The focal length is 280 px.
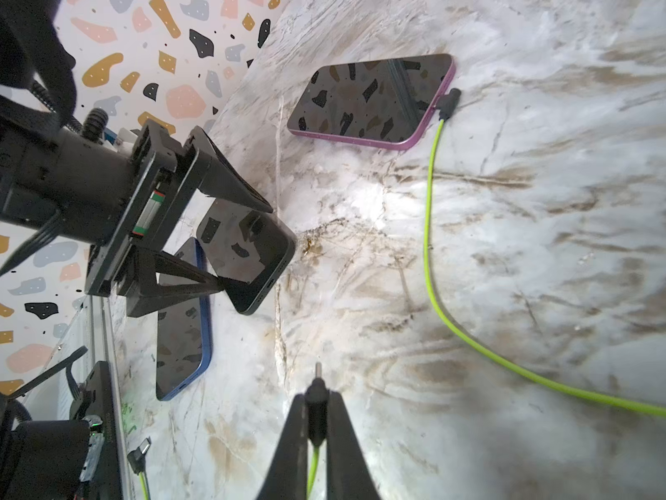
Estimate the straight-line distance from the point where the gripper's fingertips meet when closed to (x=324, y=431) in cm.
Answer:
1.1

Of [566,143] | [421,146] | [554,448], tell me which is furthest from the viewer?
[421,146]

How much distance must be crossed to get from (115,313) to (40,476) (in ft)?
0.645

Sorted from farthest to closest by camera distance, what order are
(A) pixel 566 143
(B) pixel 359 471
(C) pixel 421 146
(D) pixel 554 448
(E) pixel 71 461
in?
1. (E) pixel 71 461
2. (C) pixel 421 146
3. (A) pixel 566 143
4. (D) pixel 554 448
5. (B) pixel 359 471

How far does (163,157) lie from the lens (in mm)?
149

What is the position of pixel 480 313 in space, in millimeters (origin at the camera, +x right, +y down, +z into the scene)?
(69, 28, 136)

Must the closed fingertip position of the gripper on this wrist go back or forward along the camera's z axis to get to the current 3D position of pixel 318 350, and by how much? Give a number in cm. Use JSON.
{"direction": "forward", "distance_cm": 8.1}

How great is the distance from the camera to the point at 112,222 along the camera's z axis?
15.7 cm

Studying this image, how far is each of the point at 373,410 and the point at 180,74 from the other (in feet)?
1.775

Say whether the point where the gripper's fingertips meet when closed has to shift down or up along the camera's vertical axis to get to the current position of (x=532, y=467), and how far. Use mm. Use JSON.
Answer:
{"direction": "down", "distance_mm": 25}

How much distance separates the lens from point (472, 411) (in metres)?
0.124

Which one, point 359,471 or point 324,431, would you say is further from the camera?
point 324,431

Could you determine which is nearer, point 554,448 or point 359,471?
point 359,471

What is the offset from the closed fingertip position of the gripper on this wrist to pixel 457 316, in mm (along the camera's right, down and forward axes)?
(65, -20, 46)

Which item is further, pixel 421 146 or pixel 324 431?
pixel 421 146

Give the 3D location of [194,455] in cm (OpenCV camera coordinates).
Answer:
(-10.3, 14.1, 20.2)

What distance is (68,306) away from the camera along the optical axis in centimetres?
47.2

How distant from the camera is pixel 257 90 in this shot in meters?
0.382

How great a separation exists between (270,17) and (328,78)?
0.357 m

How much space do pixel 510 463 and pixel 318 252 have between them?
0.144m

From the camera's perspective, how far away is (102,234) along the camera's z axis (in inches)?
6.23

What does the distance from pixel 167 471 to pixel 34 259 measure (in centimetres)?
43.2

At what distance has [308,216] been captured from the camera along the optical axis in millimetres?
227

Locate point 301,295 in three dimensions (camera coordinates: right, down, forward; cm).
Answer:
(-2.3, 3.0, 20.1)

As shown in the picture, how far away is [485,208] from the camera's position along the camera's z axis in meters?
0.152

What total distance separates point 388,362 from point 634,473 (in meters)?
0.088

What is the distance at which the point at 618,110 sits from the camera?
13.6 centimetres
